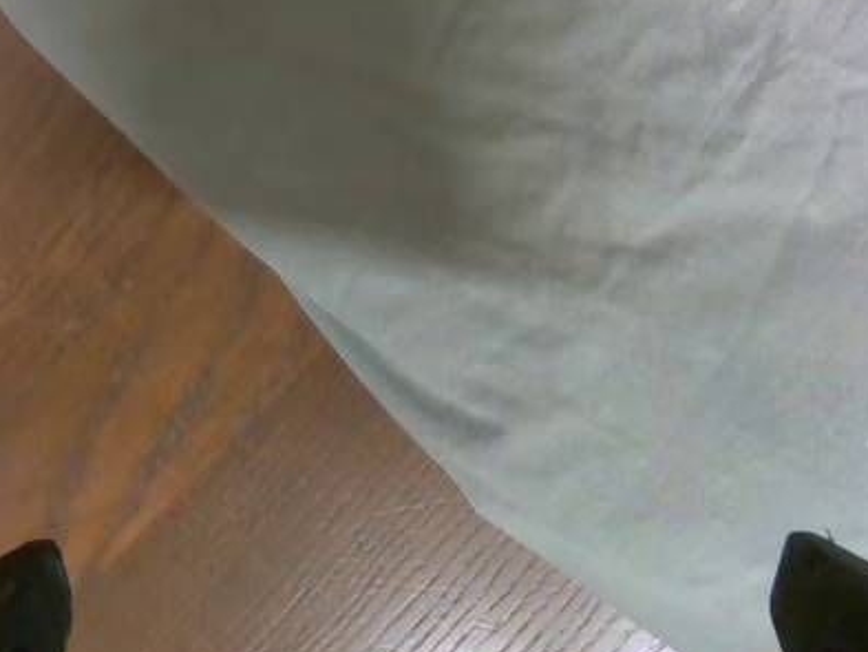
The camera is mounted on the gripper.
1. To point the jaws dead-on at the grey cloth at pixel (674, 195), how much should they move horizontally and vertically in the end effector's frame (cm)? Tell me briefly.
Go 6.6 cm right and 2.7 cm up.
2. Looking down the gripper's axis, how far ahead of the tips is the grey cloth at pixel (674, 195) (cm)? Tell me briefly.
11.2 cm in the pointing direction.
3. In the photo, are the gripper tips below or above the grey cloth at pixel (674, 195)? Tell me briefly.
In the photo, the gripper tips are below the grey cloth at pixel (674, 195).
